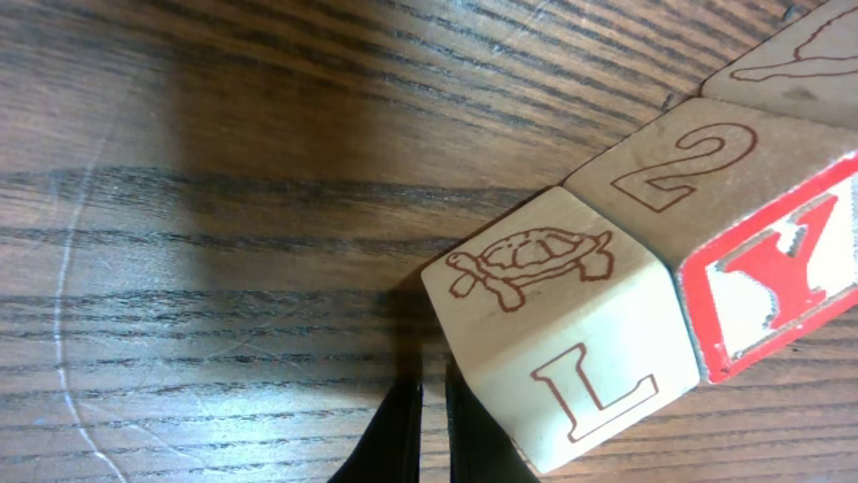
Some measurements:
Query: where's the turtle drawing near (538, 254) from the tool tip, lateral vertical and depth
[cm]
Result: Right: 1.8 centimeters, up: 3.9 centimeters, back: 0.8 centimeters
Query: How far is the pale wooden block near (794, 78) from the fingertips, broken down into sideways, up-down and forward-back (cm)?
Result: Right: 6.0 centimeters, up: 6.5 centimeters, forward: 0.5 centimeters
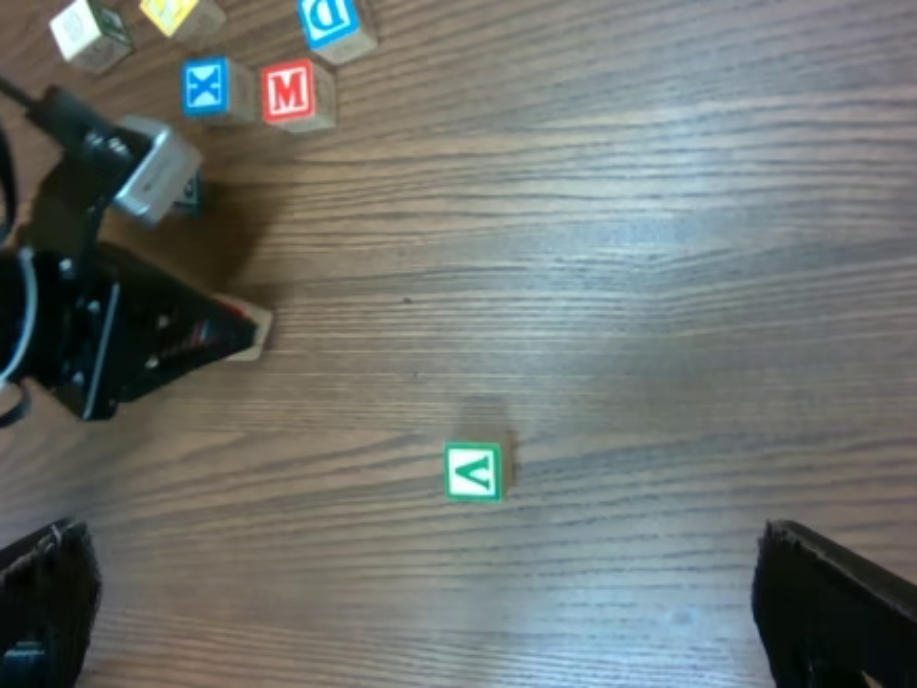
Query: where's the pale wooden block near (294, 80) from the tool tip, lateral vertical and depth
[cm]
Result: Left: 7.0 centimeters, up: 3.0 centimeters, forward: 31.0 centimeters
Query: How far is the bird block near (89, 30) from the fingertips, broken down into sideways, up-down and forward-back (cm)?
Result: Left: 20.2 centimeters, up: 5.4 centimeters, forward: 36.4 centimeters
